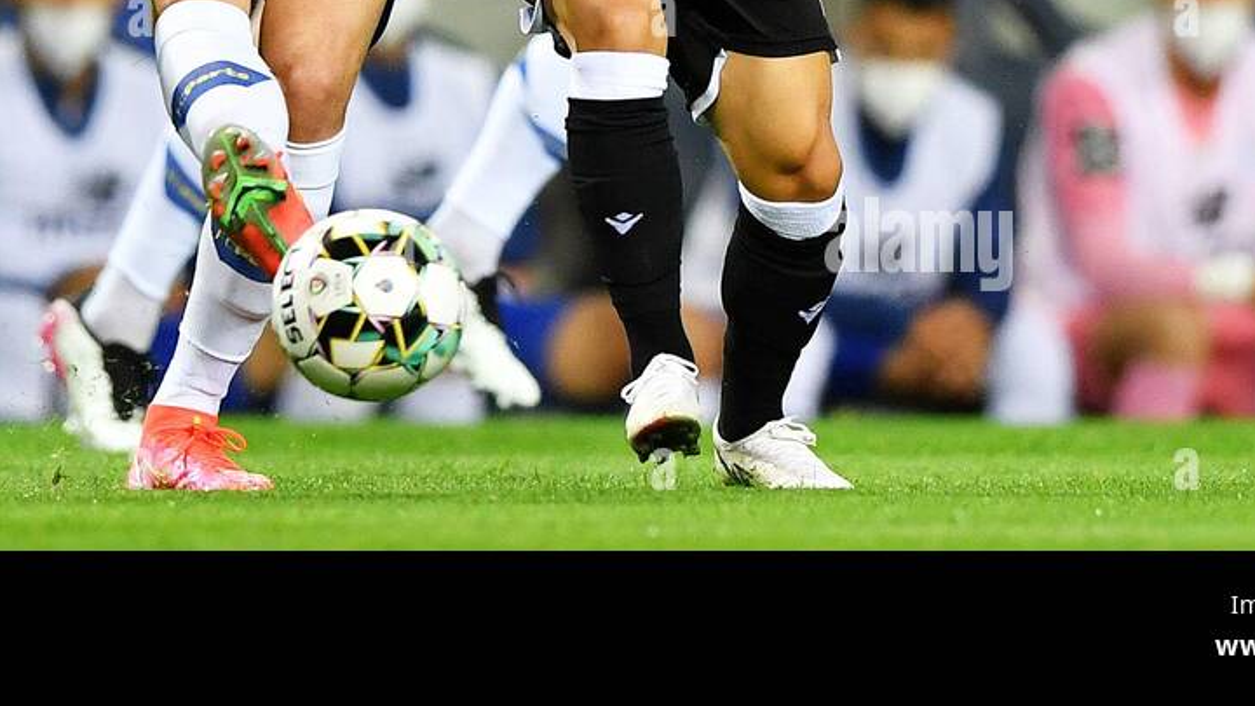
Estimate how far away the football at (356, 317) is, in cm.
510.5
